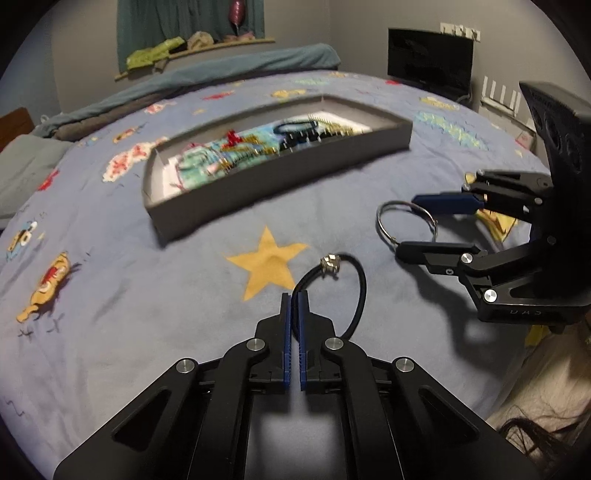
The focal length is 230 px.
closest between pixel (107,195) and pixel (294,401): pixel (294,401)
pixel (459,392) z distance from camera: 8.2 cm
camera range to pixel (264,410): 8.8 cm
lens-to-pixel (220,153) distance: 26.7 cm
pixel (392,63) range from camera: 122.2 cm
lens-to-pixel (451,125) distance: 34.0 cm
